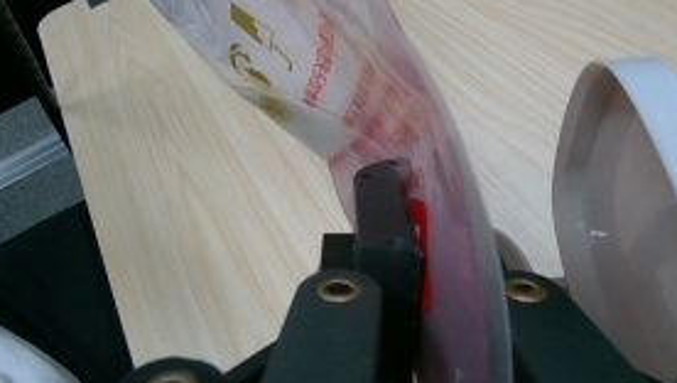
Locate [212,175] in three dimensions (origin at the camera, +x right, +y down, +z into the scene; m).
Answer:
(-0.086, -0.011, 0.365)

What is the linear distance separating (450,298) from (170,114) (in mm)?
375

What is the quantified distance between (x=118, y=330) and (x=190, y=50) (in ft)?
0.771

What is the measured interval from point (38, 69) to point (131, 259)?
217mm

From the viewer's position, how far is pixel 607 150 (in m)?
0.137

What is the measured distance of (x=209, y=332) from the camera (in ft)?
0.976

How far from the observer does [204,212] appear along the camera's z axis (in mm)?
348

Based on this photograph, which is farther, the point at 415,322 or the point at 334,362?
the point at 415,322

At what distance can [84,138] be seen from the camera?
419 mm

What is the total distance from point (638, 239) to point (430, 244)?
67mm

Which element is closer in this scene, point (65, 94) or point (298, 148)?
point (298, 148)

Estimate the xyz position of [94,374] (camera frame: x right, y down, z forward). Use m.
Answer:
(-0.182, 0.136, 0.406)

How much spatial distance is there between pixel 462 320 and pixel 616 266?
0.276 ft

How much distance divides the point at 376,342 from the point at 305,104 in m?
0.115

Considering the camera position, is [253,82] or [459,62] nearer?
[253,82]

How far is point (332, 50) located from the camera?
0.133m

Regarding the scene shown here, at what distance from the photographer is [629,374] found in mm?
59

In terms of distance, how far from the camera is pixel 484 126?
1.108 feet

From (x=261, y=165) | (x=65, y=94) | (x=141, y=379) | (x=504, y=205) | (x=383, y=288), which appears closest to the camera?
(x=141, y=379)

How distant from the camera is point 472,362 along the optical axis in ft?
0.220

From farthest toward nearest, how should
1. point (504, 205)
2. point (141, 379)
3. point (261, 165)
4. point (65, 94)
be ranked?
point (65, 94) > point (261, 165) > point (504, 205) > point (141, 379)

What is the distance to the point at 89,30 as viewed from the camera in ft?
1.676

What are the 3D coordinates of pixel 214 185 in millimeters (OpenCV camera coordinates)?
(-83, -4, 360)
